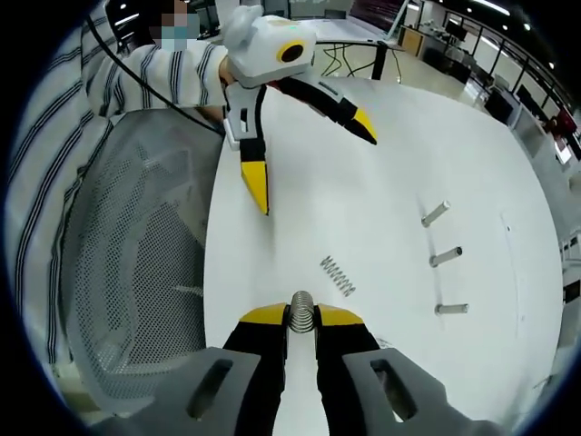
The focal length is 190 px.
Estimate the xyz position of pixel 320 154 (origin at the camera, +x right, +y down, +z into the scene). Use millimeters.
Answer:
(36, -107, 294)

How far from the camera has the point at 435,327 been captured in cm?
18.2

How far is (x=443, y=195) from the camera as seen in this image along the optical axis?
10.22 inches

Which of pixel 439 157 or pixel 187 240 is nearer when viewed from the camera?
pixel 187 240

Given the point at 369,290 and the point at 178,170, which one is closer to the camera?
the point at 369,290

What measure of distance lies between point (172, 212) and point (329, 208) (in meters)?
0.227

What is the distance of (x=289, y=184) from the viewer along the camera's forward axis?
273 mm

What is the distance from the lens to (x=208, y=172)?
11.83 inches

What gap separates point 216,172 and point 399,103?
45.7 cm

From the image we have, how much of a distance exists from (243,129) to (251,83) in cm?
4.8

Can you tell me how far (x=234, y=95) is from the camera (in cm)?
14.7

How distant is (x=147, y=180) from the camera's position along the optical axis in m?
0.209

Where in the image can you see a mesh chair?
[136,253]

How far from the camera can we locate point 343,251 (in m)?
0.232

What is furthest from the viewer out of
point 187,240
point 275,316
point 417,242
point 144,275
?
point 187,240

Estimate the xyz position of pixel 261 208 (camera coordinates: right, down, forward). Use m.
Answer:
(-0.032, -0.012, 0.165)

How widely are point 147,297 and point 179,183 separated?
6.95 inches

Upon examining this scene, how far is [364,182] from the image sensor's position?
271mm
